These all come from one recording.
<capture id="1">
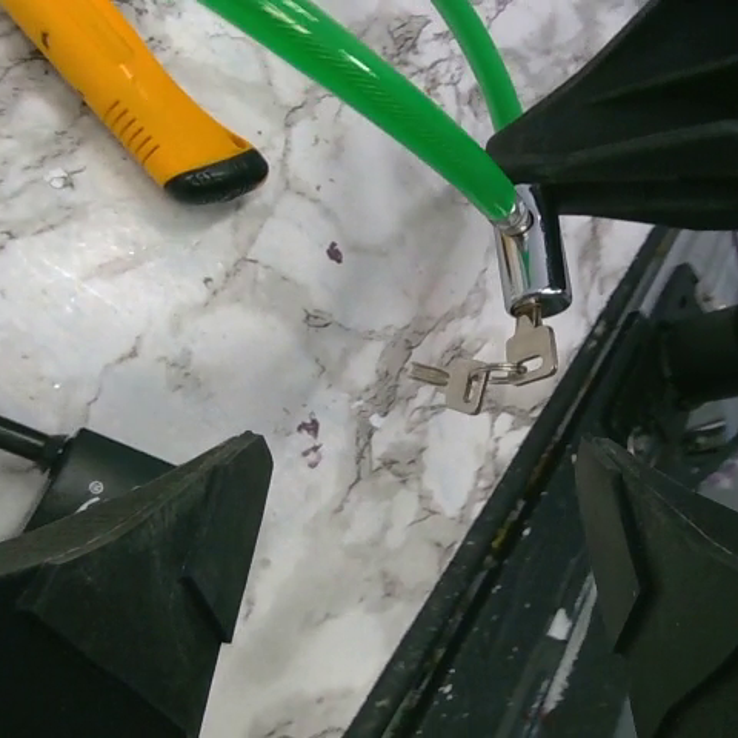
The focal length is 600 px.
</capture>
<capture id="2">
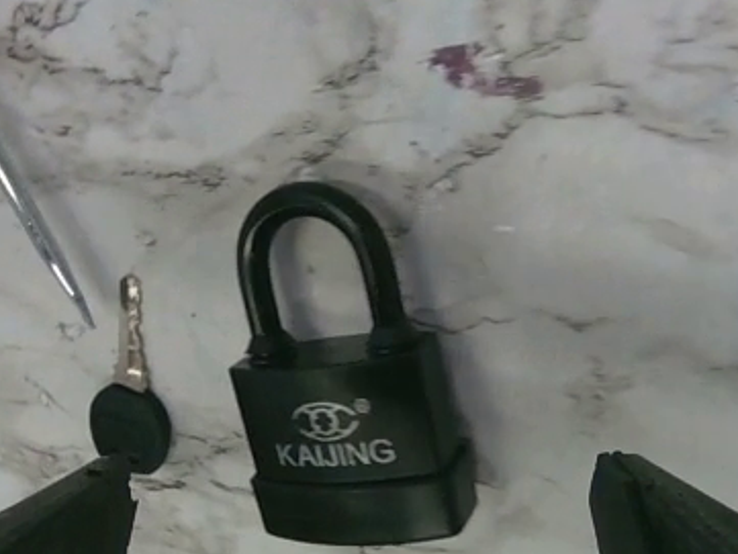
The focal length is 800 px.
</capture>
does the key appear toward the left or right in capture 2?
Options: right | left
left
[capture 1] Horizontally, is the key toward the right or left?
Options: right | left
right
